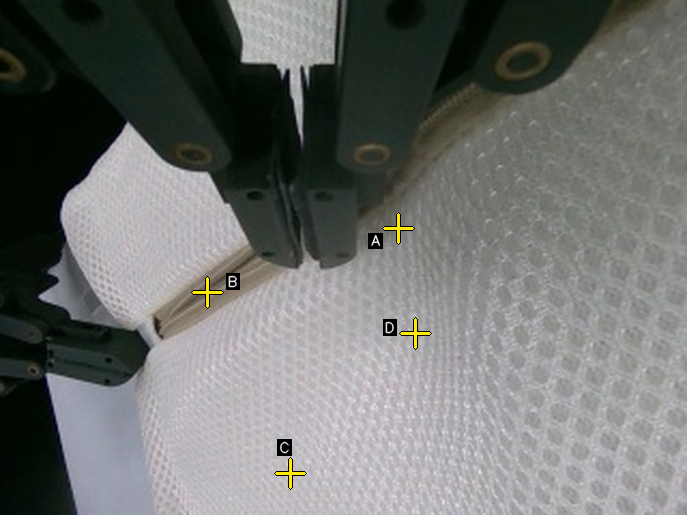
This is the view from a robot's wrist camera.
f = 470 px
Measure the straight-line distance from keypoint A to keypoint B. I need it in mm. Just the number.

111

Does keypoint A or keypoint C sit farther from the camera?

keypoint C

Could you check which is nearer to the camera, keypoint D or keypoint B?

keypoint D

